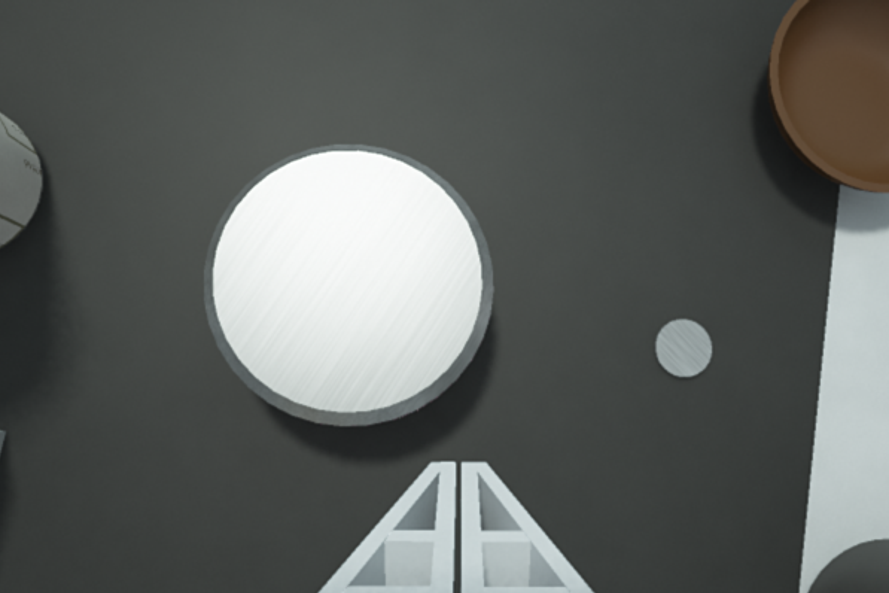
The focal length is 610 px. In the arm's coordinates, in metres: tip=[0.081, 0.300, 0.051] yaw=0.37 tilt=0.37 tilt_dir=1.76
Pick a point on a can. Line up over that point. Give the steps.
Can: pixel (349, 285)
Going straight down, the gripper lands at: (437, 457)
Offset right in the image ≈ -0.027 m
Offset up in the image ≈ 0.052 m
Image right, in the arm's axes = (cos(yaw), sin(yaw)) = (cos(0.37), sin(0.37)) = (0.932, 0.362)
Image up, in the arm's axes = (-sin(yaw), cos(yaw)) = (-0.362, 0.932)
Move = offset right * image right + offset up * image up = -0.027 * (0.932, 0.362) + 0.052 * (-0.362, 0.932) = (-0.044, 0.039) m
Target = tip + move = (0.081, 0.300) + (-0.044, 0.039) = (0.037, 0.339) m
Length of the move = sqrt((-0.044)^2 + 0.039^2) = 0.059 m
Lined up to begin with (within 0.02 m)? 0.059 >= 0.02, so no
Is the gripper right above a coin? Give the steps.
Coin: pixel (682, 347)
Going straight down, the gripper lands at: (437, 457)
Offset right in the image ≈ 0.087 m
Offset up in the image ≈ 0.040 m
Image right, in the arm's axes = (cos(yaw), sin(yaw)) = (cos(0.37), sin(0.37)) = (0.932, 0.362)
Image up, in the arm's axes = (-sin(yaw), cos(yaw)) = (-0.362, 0.932)
Move = offset right * image right + offset up * image up = 0.087 * (0.932, 0.362) + 0.040 * (-0.362, 0.932) = (0.067, 0.069) m
Target = tip + move = (0.081, 0.300) + (0.067, 0.069) = (0.148, 0.369) m
Length of the move = sqrt(0.067^2 + 0.069^2) = 0.096 m
Lined up (within 0.02 m)? 0.096 >= 0.02, so no
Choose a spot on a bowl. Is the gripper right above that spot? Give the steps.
Bowl: pixel (864, 90)
Going straight down, the gripper lands at: (437, 457)
Offset right in the image ≈ 0.160 m
Offset up in the image ≈ 0.139 m
Image right, in the arm's axes = (cos(yaw), sin(yaw)) = (cos(0.37), sin(0.37)) = (0.932, 0.362)
Image up, in the arm's axes = (-sin(yaw), cos(yaw)) = (-0.362, 0.932)
Move = offset right * image right + offset up * image up = 0.160 * (0.932, 0.362) + 0.139 * (-0.362, 0.932) = (0.099, 0.187) m
Target = tip + move = (0.081, 0.300) + (0.099, 0.187) = (0.180, 0.487) m
Length of the move = sqrt(0.099^2 + 0.187^2) = 0.212 m
Lined up (within 0.02 m)? 0.212 >= 0.02, so no
